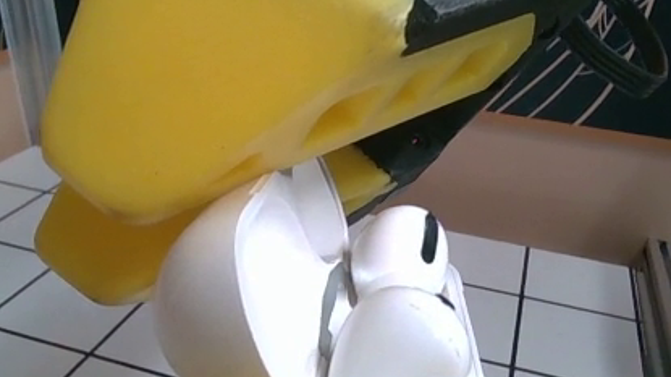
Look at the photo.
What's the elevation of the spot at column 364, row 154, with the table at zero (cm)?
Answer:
27.3
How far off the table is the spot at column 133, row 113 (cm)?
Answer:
30.0
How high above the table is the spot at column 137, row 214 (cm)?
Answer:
28.9
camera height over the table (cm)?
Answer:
32.3
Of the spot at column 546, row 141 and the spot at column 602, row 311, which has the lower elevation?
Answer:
spot at column 602, row 311
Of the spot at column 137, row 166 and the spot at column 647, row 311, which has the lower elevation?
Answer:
spot at column 647, row 311
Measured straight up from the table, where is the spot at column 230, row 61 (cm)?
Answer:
30.5
